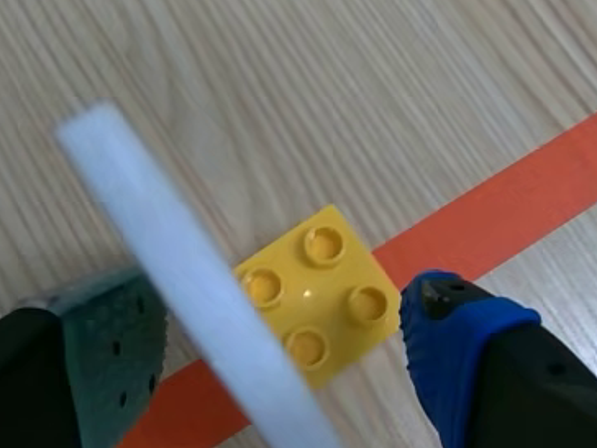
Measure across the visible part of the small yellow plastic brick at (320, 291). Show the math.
Real size ≈ 3.1 cm
Edges: (283, 236), (364, 354)
Apparent size = sqrt((364 - 283)^2 + (354 - 236)^2) = 143 px
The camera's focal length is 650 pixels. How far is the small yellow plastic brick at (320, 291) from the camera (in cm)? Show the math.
Depth = focal length * real size / apparent size = 650 * 3.1 / 143 = 14.1 cm
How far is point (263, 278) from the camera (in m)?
0.140
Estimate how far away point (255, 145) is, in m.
0.168
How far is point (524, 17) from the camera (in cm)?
17.7
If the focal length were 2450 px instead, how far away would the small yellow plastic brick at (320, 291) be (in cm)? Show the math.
Depth = focal length * real size / apparent size = 2450 * 3.1 / 143 = 53.1 cm
